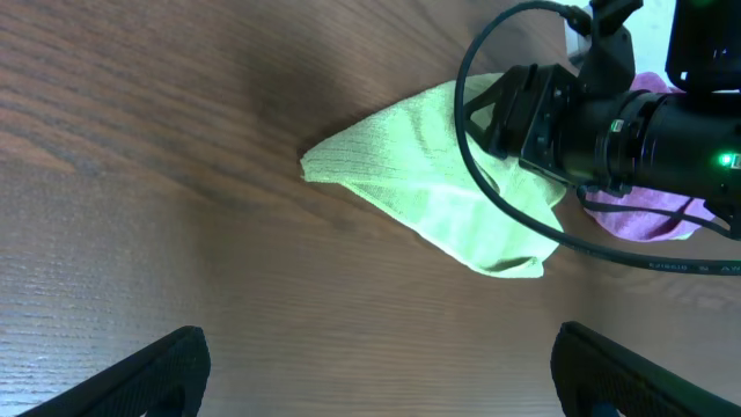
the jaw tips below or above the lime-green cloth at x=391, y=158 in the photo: Below
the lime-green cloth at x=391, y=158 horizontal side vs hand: Right
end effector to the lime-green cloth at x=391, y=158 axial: 22 cm
